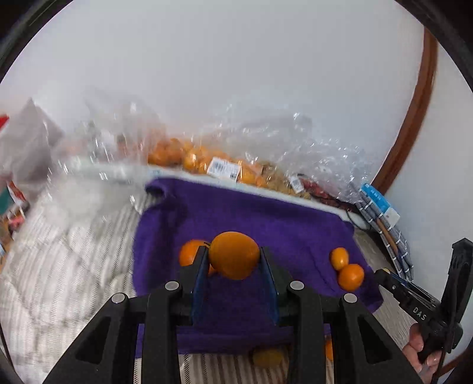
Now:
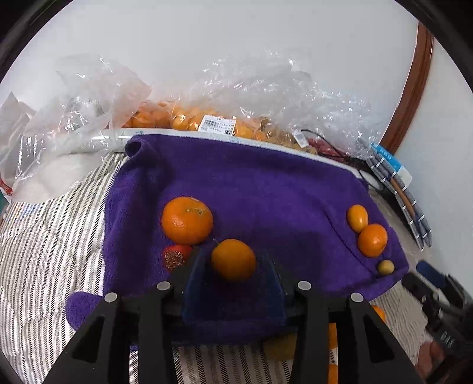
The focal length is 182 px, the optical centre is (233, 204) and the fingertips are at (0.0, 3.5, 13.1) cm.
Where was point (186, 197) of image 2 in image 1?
[199, 240]
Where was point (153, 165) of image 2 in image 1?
[171, 209]
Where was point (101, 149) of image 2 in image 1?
[122, 181]
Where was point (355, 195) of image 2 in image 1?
[340, 237]
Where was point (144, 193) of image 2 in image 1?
[164, 233]
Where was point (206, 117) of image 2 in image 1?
[214, 160]
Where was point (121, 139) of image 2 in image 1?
[140, 176]
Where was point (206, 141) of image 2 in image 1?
[214, 189]
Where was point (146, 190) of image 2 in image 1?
[165, 230]
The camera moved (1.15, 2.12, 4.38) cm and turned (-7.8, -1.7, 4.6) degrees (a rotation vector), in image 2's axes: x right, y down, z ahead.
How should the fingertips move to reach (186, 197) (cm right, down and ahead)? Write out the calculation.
In image 1: (199, 240)
Lens distortion: small
Without the rotation = (199, 240) rotated by (7.8, 1.7, -4.6) degrees = (207, 217)
Shift in x = 207 - 186 = 21 px
Pixels from centre = 207 - 233 = -26 px
Depth = (focal length * move right - pixels from centre * move ahead) / shift = (182 * 1.15 - (-26) * 4.38) / 21 = (209.3 - (-113.88)) / 21 = 323.18 / 21 = 15.4 cm
Right of the camera = (x - centre x) * depth / focal length = (186 - 233) * 15.4 / 182 = -4.0 cm
Down from the camera = (y - centre y) * depth / focal length = (197 - 204) * 15.4 / 182 = -0.6 cm
From the fingertips = (right, down, depth) - fingertips = (-4.0, -0.6, 15.4) - (0.0, 3.5, 13.1) = (-4.0, -4.1, 2.3) cm
Would the fingertips close on that exact spot? no
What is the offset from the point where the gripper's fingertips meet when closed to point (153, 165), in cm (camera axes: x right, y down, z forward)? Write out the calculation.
In image 1: (171, 209)
Lens distortion: too large to triangulate
Depth by eye ~ 16.5 cm
Right of the camera ~ -7.9 cm
Down from the camera ~ -3.9 cm
From the fingertips = (right, down, depth) - fingertips = (-7.9, -3.9, 16.5) - (0.0, 3.5, 13.1) = (-7.9, -7.4, 3.4) cm
Would the fingertips close on that exact spot? no
